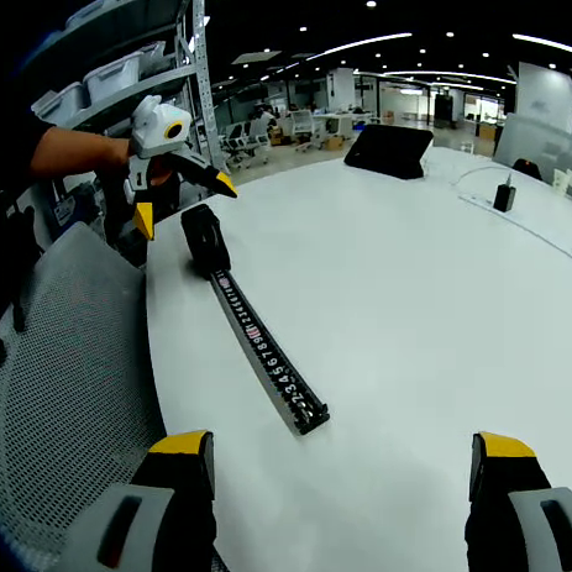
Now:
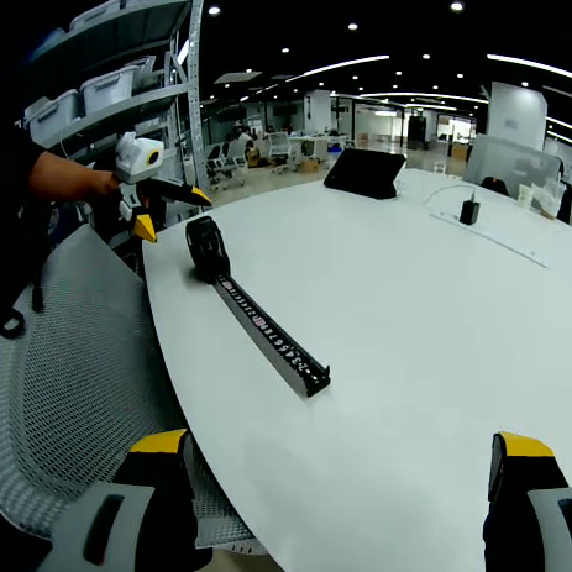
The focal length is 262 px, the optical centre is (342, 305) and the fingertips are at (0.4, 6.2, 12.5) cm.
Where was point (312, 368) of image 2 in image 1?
[308, 401]
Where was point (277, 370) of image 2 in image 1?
[268, 394]
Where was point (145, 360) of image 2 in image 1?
[136, 376]
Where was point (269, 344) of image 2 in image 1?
[261, 363]
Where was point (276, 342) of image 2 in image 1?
[269, 362]
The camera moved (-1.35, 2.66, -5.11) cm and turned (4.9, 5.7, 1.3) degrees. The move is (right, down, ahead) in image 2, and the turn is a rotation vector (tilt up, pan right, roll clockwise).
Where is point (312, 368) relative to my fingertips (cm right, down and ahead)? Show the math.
Same point in image 1: (308, 401)
Lens distortion: small
Without the rotation = (308, 401) rotated by (-4.9, -5.7, -1.3) degrees = (282, 430)
Parallax in y = 430 - 368 = 62 px
Pixels from centre = 430 - 305 = 125 px
Depth = (focal length * move down - pixels from centre * move ahead) / parallax = (262 * 2.66 - 125 * (-5.11)) / 62 = (696.92 - (-638.75)) / 62 = 1335.67 / 62 = 21.5 cm
Right of the camera ~ -2.5 cm
Down from the camera ~ 5.4 cm
Offset = (right, down, depth) - fingertips = (-2.5, 5.4, 21.5) - (0.4, 6.2, 12.5) = (-2.9, -0.8, 9.0) cm
Between the fingers? no
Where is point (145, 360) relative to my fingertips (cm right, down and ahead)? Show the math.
Same point in image 1: (136, 376)
Lens distortion: too large to triangulate
Depth ~ 23.5 cm
Right of the camera ~ -22.8 cm
Down from the camera ~ 6.3 cm
Offset = (right, down, depth) - fingertips = (-22.8, 6.3, 23.5) - (0.4, 6.2, 12.5) = (-23.2, 0.1, 11.0) cm
Between the fingers? no
